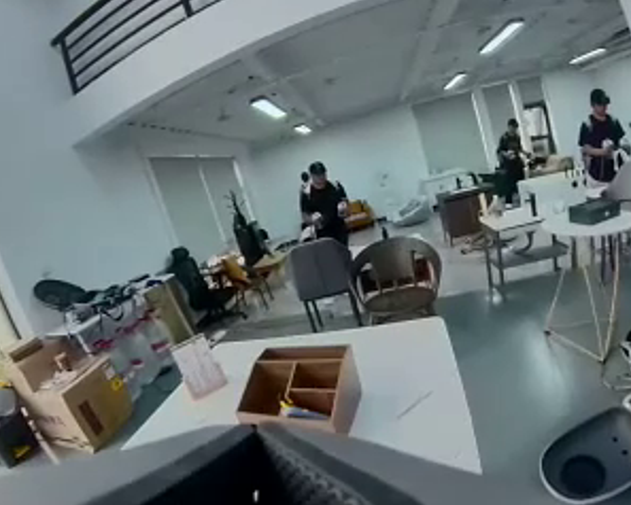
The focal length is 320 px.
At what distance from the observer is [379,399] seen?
0.59 m

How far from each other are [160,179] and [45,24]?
2529 millimetres

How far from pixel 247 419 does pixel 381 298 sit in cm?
154.9

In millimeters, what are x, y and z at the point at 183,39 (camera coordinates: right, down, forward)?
(-1050, -1830, 2305)

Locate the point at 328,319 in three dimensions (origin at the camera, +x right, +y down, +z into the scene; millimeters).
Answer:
(124, 616, 2935)

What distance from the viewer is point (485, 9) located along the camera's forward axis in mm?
3116

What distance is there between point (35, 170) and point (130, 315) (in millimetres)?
1671

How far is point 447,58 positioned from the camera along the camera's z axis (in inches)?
176.53

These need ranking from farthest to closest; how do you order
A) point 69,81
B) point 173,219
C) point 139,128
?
point 173,219, point 139,128, point 69,81

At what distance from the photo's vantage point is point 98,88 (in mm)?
2526

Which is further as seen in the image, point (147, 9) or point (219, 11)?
point (147, 9)

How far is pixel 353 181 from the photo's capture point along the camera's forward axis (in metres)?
5.70

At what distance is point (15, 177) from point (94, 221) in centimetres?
94.4

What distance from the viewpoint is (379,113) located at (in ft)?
17.51

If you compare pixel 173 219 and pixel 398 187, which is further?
pixel 398 187

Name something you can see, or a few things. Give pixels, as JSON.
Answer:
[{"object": "box", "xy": [300, 385]}]

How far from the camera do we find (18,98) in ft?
7.04

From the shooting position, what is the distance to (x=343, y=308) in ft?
10.19
